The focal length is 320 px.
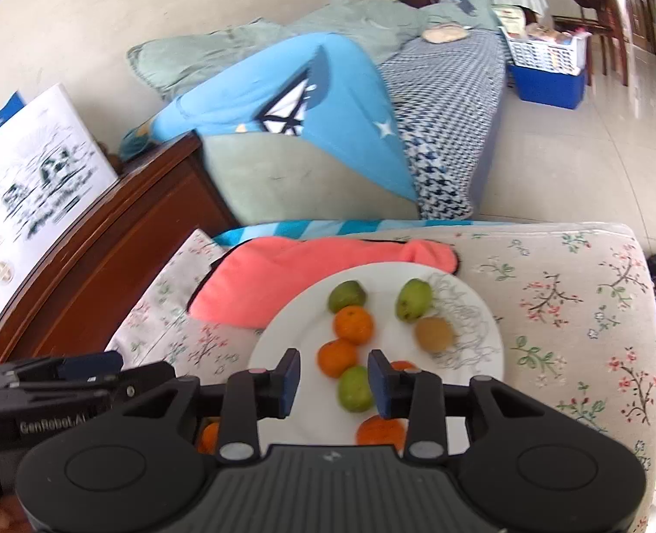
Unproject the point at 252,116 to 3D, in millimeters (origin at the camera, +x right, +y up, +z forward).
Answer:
(-95, 192, 372)

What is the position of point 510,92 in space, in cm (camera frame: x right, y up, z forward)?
(101.1, 98.3, 139.4)

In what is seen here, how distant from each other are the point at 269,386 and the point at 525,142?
4.319ft

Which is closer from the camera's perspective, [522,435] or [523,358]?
[522,435]

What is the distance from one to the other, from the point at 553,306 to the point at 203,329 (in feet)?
1.209

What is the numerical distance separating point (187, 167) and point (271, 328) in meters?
0.324

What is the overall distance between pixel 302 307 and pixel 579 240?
0.286 metres

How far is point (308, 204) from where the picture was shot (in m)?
0.451

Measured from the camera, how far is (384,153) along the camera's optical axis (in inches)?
13.46

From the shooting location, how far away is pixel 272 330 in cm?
29.4

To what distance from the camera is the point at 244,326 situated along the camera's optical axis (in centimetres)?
33.2

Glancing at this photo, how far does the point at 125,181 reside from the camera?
38.0 centimetres

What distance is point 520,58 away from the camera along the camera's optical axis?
1117 mm

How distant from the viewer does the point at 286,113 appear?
34.6 centimetres

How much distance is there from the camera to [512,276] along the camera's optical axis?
10.10 inches

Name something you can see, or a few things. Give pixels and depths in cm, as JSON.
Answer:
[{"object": "coral-pink cloth", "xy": [291, 284], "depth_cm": 32.6}, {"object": "white plate", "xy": [477, 335], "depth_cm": 21.6}, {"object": "green fruit", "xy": [354, 388], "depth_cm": 20.6}]

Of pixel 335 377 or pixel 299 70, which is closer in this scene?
pixel 335 377

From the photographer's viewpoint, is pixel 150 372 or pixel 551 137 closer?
pixel 150 372
